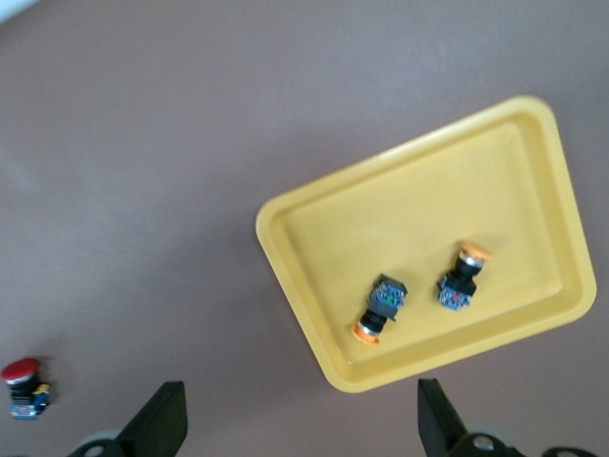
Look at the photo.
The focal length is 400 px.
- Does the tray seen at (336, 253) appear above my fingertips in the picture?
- yes
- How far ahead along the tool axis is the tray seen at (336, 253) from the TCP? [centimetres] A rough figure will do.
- 31 centimetres
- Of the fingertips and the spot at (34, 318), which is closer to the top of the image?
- the spot at (34, 318)
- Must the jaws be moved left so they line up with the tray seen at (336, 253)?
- no
